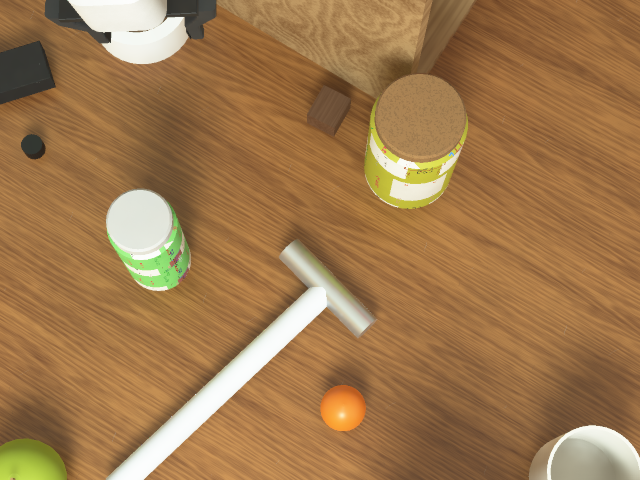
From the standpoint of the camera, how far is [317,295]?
115.3cm

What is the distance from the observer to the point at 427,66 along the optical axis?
122.5cm

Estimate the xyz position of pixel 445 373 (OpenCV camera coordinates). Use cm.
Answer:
(12.1, 12.9, 116.1)

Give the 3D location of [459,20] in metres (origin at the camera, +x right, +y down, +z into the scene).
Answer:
(0.143, -0.226, 1.238)

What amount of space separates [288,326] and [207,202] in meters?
0.16

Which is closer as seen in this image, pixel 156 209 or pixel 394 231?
pixel 156 209

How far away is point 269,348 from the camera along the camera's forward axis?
1.14 m

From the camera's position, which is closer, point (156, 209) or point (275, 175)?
point (156, 209)

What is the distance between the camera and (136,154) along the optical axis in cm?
121.4

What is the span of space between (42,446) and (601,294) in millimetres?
551

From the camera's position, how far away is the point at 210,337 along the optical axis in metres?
1.17

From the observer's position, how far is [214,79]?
1236mm

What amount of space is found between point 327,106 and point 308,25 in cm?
8.5

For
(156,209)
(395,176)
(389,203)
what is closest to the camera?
(156,209)

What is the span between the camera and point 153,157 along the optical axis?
121.4cm

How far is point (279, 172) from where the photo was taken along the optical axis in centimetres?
121.1

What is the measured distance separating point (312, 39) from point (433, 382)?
35.6cm
